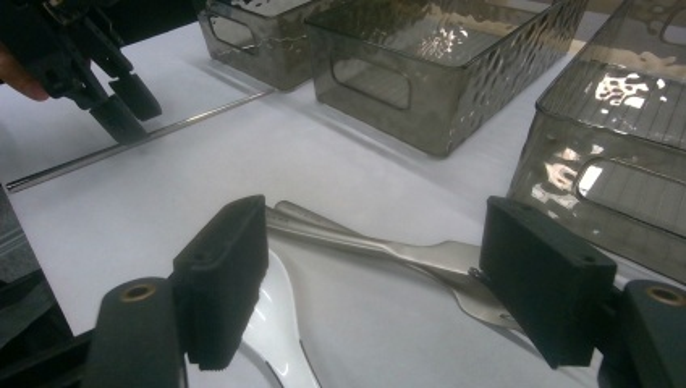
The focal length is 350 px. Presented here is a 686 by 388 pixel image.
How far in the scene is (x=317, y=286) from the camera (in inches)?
8.16

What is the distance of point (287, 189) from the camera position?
10.49 inches

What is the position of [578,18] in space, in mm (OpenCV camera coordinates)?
(244, -182, 361)

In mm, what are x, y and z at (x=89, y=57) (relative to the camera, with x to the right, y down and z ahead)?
(-210, -114, 290)

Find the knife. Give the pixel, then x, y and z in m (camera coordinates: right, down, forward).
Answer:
(381,246), at (0.023, 0.032, 0.215)

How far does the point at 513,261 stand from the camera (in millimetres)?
87

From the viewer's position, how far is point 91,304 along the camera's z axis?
0.207 m

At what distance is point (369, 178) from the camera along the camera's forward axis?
26.9 cm

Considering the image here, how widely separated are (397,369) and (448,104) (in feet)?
0.562

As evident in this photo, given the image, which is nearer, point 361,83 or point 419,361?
point 419,361

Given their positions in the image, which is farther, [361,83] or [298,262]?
[361,83]

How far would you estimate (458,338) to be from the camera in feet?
0.594

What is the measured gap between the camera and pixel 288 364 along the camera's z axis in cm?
17.7

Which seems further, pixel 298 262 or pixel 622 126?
pixel 622 126

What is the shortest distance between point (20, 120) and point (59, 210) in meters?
0.174

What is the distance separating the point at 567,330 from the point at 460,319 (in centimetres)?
12.6

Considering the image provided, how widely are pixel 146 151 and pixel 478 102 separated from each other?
0.284 metres

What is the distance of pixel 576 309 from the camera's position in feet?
0.226
